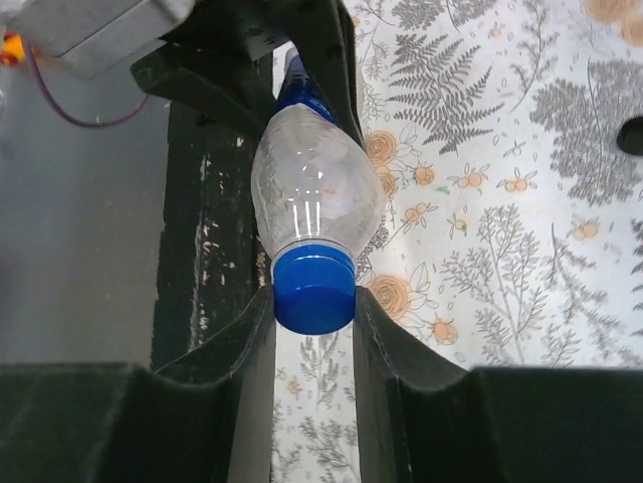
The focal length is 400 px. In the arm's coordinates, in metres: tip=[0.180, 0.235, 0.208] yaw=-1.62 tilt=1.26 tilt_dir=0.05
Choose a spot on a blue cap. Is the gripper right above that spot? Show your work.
Blue cap: at (313, 276)
Going straight down, the gripper lands at: (318, 296)
Error right in the picture ≈ 0.006 m
Error up in the picture ≈ 0.001 m
Picture right, in the arm's axes = (cos(yaw), sin(yaw)) = (cos(-1.62), sin(-1.62)) = (-0.049, -0.999)
Picture up, in the arm's axes = (-sin(yaw), cos(yaw)) = (0.999, -0.049)
Move = error right × picture right + error up × picture up = 0.006 × (-0.049, -0.999) + 0.001 × (0.999, -0.049) = (0.001, -0.006) m
Goal = tip + move = (0.180, 0.235) + (0.001, -0.006) = (0.181, 0.229) m
Length of the move = √(0.001² + (-0.006)²) = 0.006 m
Lined up (within 0.02 m)? 0.006 < 0.02, so yes
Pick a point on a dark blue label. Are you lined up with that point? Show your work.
Dark blue label: at (299, 90)
Going straight down, the gripper lands at: (318, 296)
Error right in the picture ≈ -0.012 m
Error up in the picture ≈ 0.111 m
Picture right, in the arm's axes = (cos(yaw), sin(yaw)) = (cos(-1.62), sin(-1.62)) = (-0.049, -0.999)
Picture up, in the arm's axes = (-sin(yaw), cos(yaw)) = (0.999, -0.049)
Move = error right × picture right + error up × picture up = -0.012 × (-0.049, -0.999) + 0.111 × (0.999, -0.049) = (0.111, 0.007) m
Goal = tip + move = (0.180, 0.235) + (0.111, 0.007) = (0.291, 0.242) m
Length of the move = √(0.111² + 0.007²) = 0.111 m
Lined up (within 0.02 m)? 0.111 ≥ 0.02, so no
